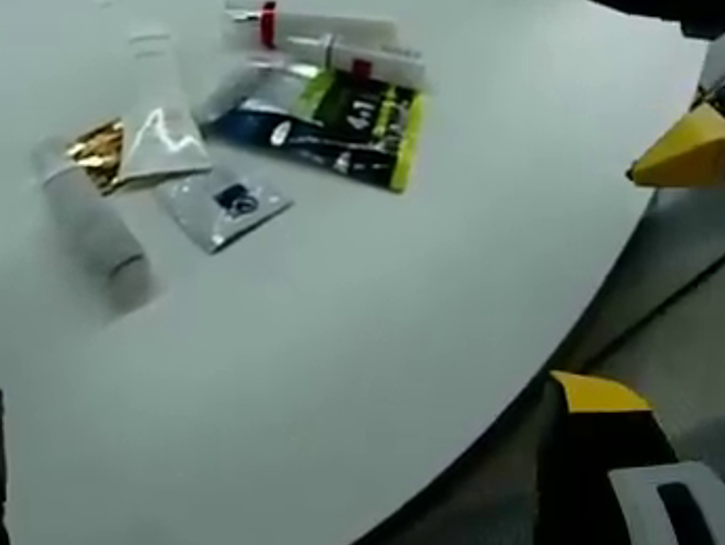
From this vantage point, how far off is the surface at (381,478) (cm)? 19.2
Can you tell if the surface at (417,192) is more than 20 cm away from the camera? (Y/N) Y
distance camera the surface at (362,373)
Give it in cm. 21.9
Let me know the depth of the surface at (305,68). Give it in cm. 35.4
